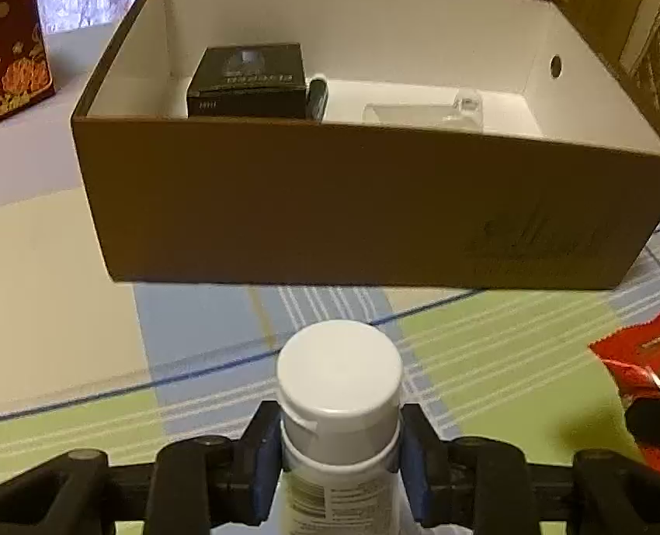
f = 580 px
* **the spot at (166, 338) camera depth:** 32 cm
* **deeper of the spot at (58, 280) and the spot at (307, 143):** the spot at (58, 280)
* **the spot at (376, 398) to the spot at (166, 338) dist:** 23 cm
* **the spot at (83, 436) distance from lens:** 27 cm
